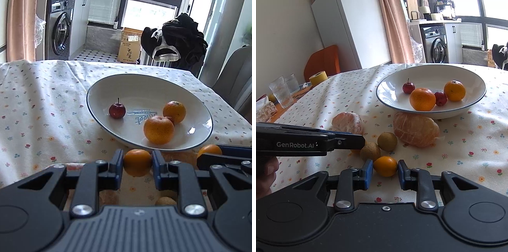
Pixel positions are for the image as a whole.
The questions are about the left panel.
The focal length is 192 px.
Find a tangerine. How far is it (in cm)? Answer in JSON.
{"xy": [137, 161], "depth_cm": 13.2}
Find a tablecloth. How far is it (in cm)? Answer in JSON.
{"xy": [11, 117], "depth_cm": 25.9}
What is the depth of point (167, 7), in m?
2.518
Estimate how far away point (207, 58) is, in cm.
131.0
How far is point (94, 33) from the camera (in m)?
2.659
